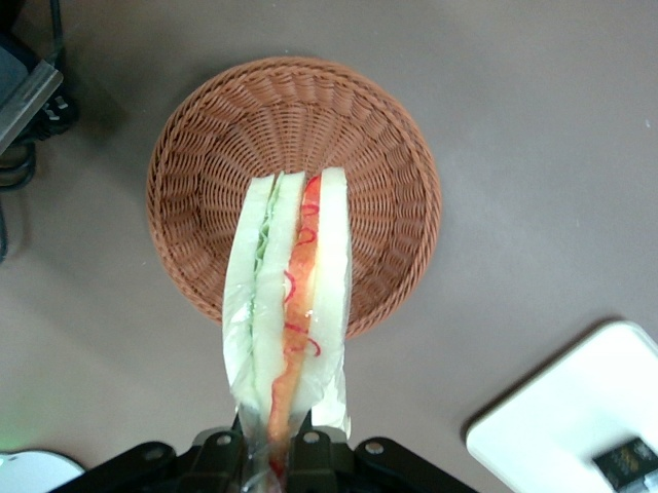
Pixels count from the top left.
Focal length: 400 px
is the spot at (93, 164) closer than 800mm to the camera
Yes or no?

yes

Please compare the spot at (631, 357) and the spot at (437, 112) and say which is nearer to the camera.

spot at (437, 112)

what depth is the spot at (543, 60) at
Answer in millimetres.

399

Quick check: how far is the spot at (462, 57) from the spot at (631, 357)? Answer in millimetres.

426

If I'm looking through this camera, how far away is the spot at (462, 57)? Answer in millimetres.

400

